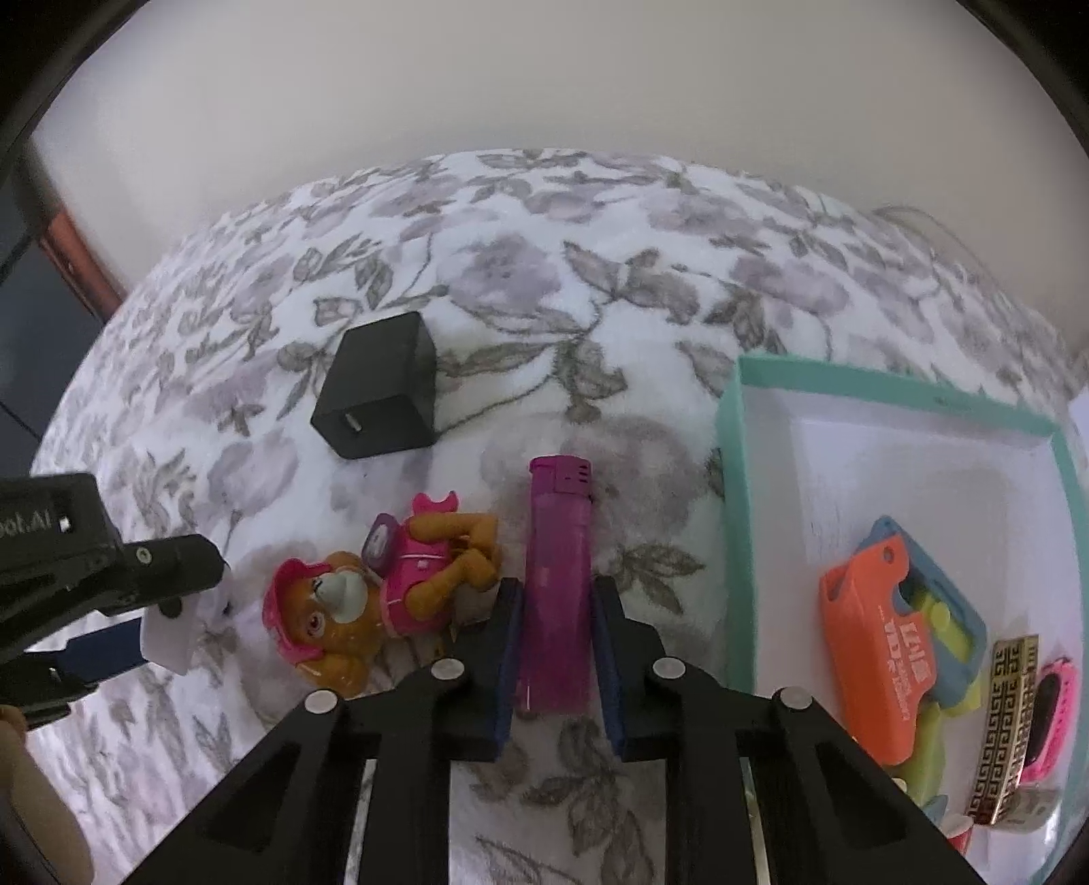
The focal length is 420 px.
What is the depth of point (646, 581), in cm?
12.7
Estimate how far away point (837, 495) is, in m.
0.128
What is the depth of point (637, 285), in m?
0.182
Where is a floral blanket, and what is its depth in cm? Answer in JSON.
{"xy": [544, 224], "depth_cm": 21.5}
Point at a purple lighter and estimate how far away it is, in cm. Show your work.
Pixel: (555, 578)
Edges: (524, 583), (591, 587)
Span in the image = sqrt((591 - 524)**2 + (587 - 583)**2) = 67 px
Actual span ~ 2.0 cm
Depth = focal length * actual span / span in the image = 420 * 2.0 / 67 = 12.5 cm
